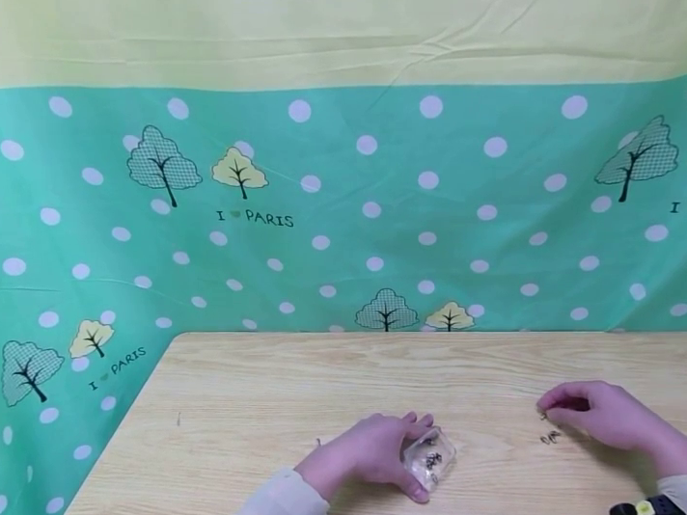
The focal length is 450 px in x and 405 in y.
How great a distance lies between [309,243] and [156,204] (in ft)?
0.76

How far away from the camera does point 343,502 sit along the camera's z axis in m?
0.51

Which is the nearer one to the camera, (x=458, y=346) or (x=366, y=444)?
(x=366, y=444)

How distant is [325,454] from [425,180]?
39.2cm

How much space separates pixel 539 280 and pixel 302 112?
17.46 inches

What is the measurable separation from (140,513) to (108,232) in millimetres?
432

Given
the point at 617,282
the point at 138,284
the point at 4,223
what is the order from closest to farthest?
the point at 4,223 < the point at 617,282 < the point at 138,284

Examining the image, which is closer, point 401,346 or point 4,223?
point 4,223

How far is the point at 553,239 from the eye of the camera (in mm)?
654

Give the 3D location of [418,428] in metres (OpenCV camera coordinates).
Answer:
(0.094, 0.237, 0.551)

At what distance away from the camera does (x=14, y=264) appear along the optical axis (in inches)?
23.30

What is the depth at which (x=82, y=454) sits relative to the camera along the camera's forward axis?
0.70 m

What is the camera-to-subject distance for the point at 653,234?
0.64 metres

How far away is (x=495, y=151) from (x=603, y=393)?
0.34 meters

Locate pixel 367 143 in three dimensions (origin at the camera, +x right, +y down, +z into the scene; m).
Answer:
(0.031, -0.160, 0.581)

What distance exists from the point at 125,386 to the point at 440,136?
0.68m

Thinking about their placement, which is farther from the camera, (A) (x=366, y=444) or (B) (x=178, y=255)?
(B) (x=178, y=255)

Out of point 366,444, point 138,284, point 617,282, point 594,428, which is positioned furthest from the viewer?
point 138,284

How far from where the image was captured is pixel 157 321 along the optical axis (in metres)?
0.79

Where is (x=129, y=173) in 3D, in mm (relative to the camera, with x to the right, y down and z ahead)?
(-300, -129, 632)

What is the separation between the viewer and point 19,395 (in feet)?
1.99

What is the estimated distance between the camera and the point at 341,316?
2.496ft

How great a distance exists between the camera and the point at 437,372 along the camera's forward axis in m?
0.68
